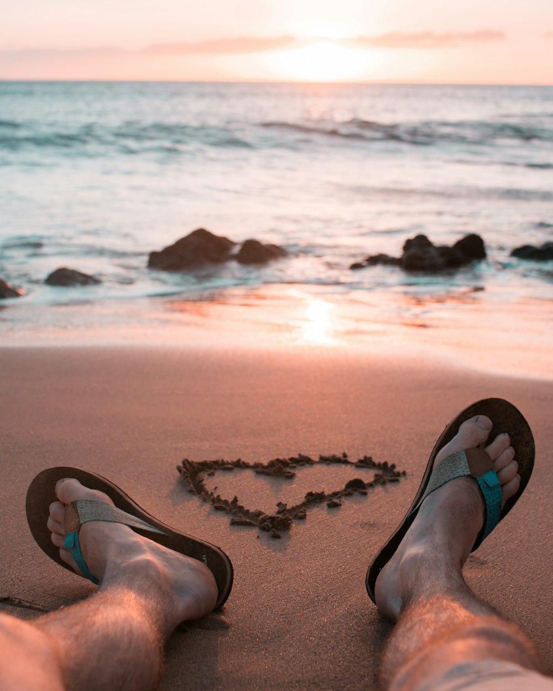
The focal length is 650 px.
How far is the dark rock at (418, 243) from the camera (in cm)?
717.2
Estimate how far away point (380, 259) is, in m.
7.160
